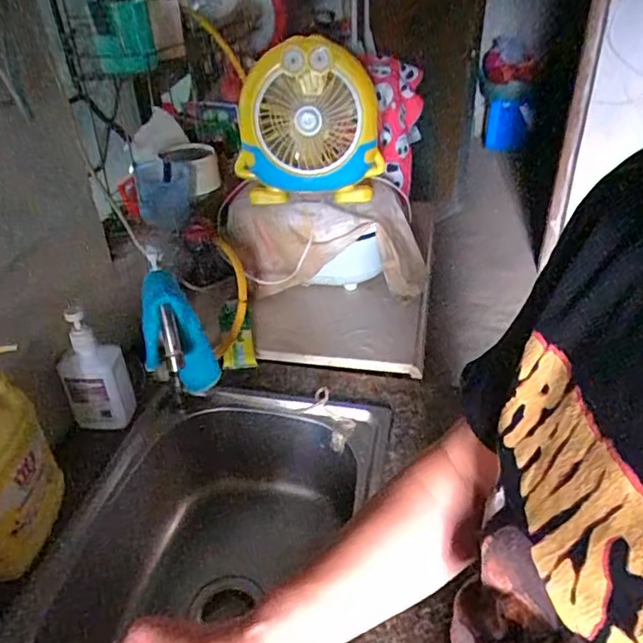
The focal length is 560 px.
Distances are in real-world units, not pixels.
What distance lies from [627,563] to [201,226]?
3.318 ft

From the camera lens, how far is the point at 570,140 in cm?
203.6

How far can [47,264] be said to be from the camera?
0.804 metres

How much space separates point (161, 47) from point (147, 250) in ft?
1.174

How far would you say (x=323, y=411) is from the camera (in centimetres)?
87.6

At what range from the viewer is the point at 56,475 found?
71.1 cm

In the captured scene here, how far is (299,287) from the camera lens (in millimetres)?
1098

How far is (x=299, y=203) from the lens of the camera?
1053 mm

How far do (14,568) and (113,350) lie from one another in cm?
30.3

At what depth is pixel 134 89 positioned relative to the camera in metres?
1.040

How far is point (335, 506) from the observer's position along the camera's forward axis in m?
0.925

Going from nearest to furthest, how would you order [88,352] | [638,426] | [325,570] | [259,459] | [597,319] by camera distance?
[638,426], [597,319], [325,570], [88,352], [259,459]

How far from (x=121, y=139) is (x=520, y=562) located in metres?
1.038

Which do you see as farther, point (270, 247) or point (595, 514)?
point (270, 247)

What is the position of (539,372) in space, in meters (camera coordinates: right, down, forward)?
(0.113, 0.027, 0.292)

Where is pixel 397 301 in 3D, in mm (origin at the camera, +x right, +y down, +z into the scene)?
(146, -39, 1083)

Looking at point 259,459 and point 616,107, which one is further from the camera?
point 616,107

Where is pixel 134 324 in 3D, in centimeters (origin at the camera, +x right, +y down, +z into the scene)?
(-33.2, 0.6, 99.4)

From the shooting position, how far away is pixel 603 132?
201.9cm

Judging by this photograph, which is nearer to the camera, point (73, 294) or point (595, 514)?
point (595, 514)

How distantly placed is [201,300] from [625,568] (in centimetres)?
95.4

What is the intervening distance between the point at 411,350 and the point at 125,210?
55.5 cm

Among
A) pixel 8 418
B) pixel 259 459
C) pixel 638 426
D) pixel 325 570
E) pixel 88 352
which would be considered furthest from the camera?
pixel 259 459
